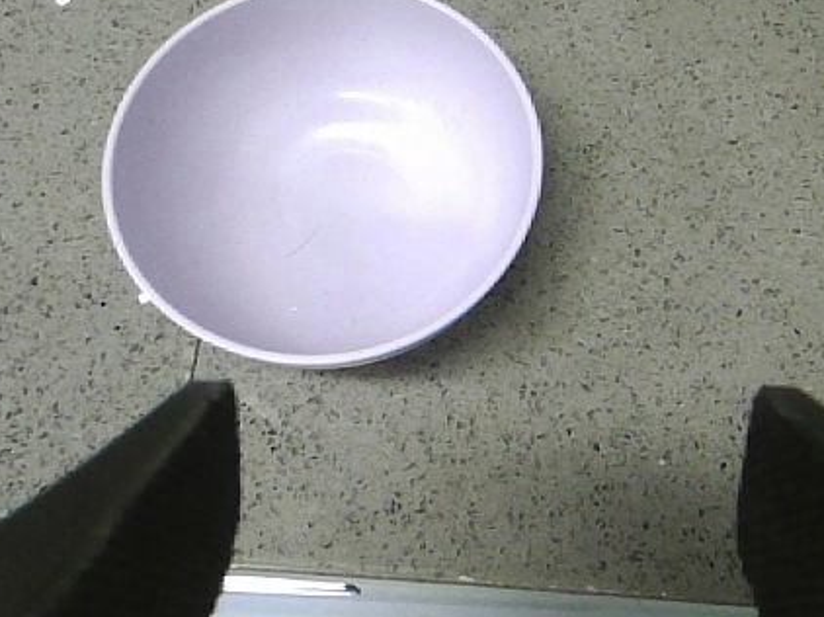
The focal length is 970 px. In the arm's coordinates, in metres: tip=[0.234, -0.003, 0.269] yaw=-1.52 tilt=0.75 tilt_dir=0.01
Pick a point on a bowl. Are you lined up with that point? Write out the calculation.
Bowl: at (325, 166)
Spot straight below the gripper: (460, 541)
Gap right in the image ~ -0.053 m
Gap up in the image ~ 0.127 m
Image right, in the arm's axes = (cos(yaw), sin(yaw)) = (cos(-1.52), sin(-1.52)) = (0.051, -0.999)
Image up, in the arm's axes = (-sin(yaw), cos(yaw)) = (0.999, 0.051)
Move = gap right * image right + gap up * image up = -0.053 * (0.051, -0.999) + 0.127 * (0.999, 0.051) = (0.124, 0.059) m
Goal = tip + move = (0.234, -0.003) + (0.124, 0.059) = (0.358, 0.056) m
Length of the move = sqrt(0.124**2 + 0.059**2) = 0.137 m
Lined up (within 0.02 m)? 0.137 >= 0.02, so no
